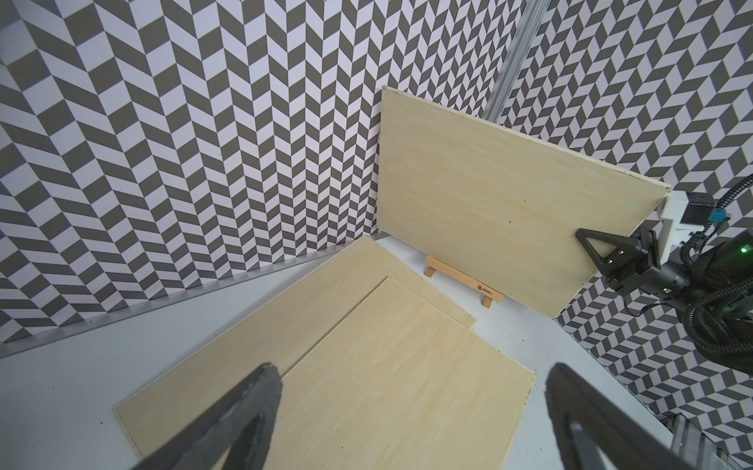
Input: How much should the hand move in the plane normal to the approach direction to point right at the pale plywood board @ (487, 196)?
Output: Move the gripper 0.173 meters right and 0.054 meters down.
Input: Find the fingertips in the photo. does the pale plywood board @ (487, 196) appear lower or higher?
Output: In the photo, the pale plywood board @ (487, 196) appears higher than the fingertips.
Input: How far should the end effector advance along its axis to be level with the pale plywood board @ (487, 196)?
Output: 0.384 meters more.
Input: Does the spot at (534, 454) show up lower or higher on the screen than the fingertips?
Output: The spot at (534, 454) is lower in the image.
